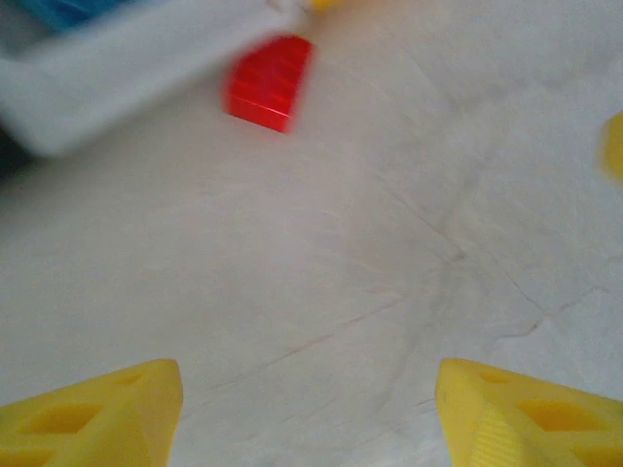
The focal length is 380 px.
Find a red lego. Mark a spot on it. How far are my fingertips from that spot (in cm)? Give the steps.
Where the fingertips would meet: at (309, 379), depth ≈ 9.3 cm
Red lego: at (265, 82), depth ≈ 16.5 cm
Ahead = object depth - fingertip depth = 16.5 - 9.3 = 7.2 cm
Right of the fingertips ≈ -1.8 cm
Down from the fingertips ≈ -10.1 cm
Distance = √(ahead² + right² + down²) = √(7.2² + (-1.8)² + (-10.1)²) = 12.5 cm
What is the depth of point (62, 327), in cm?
15.3
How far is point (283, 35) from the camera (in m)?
0.169
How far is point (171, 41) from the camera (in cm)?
14.6
